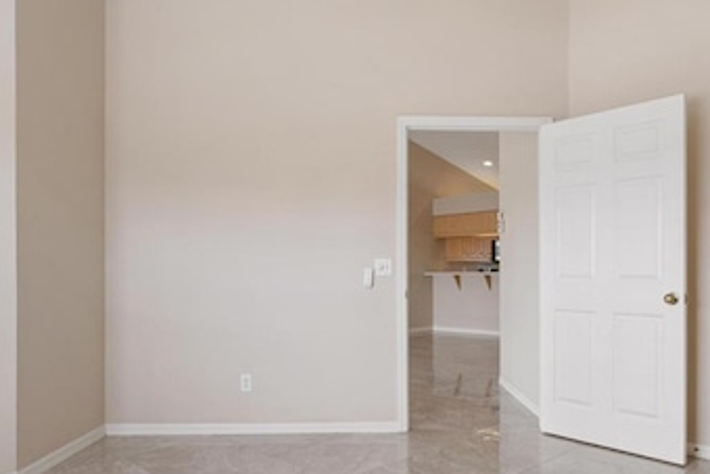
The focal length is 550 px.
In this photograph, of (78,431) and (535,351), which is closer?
(78,431)

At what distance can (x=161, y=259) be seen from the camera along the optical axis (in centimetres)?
387

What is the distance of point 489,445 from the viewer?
11.2ft

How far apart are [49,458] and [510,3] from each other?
13.6 feet

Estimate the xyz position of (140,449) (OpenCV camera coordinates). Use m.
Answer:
(-1.34, 1.36, 3.48)

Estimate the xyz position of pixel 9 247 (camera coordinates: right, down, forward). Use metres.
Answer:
(-1.82, 0.07, 3.03)

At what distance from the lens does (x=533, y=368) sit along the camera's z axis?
427 centimetres

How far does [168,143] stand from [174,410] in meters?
1.84

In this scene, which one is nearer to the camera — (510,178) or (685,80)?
(685,80)

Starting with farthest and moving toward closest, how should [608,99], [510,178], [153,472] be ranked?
1. [510,178]
2. [608,99]
3. [153,472]

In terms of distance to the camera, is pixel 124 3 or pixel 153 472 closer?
pixel 153 472

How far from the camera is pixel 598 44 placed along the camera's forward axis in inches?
147

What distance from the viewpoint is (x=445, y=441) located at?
3.53 m

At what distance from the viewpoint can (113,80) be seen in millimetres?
3930

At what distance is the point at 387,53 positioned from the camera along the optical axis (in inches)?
153

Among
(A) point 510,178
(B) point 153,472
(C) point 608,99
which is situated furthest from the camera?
(A) point 510,178

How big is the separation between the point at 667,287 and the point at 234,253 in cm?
275

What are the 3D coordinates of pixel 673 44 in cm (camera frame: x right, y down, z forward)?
(200, -119, 340)

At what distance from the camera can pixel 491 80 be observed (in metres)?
3.86

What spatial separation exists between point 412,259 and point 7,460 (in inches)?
298

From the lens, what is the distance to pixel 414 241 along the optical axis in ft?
32.6

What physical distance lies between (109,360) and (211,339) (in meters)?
0.70

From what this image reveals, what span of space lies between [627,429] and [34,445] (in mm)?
3469
